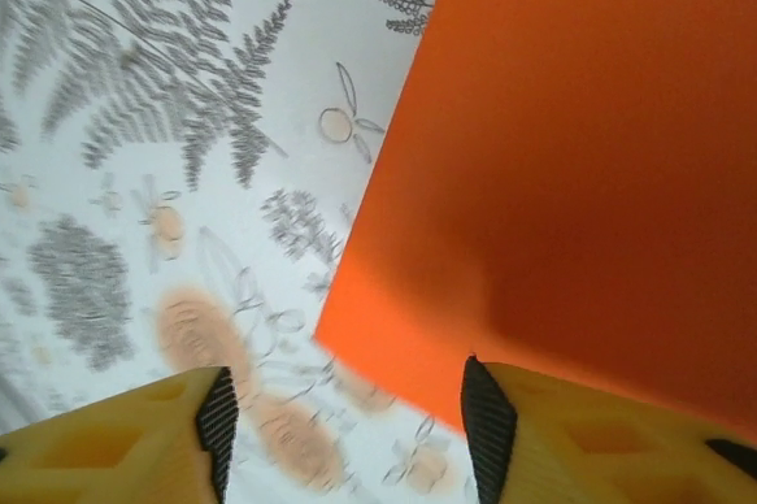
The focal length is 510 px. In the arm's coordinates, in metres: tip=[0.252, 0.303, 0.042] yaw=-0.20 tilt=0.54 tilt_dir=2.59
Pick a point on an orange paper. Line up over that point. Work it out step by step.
Orange paper: pixel (556, 224)
Spot straight below the gripper: (409, 320)
Gap right in the picture ≈ 0.030 m
Gap up in the picture ≈ 0.028 m
Picture right, in the arm's axes = (cos(yaw), sin(yaw)) = (cos(-0.20), sin(-0.20)) = (0.980, -0.199)
Picture up, in the arm's axes = (-sin(yaw), cos(yaw)) = (0.199, 0.980)
Move = gap right * picture right + gap up * picture up = 0.030 * (0.980, -0.199) + 0.028 * (0.199, 0.980) = (0.035, 0.021) m
Goal = tip + move = (0.252, 0.303) + (0.035, 0.021) = (0.287, 0.324) m
Length of the move = sqrt(0.035^2 + 0.021^2) = 0.041 m
Lined up to begin with (within 0.02 m)? 0.041 >= 0.02, so no
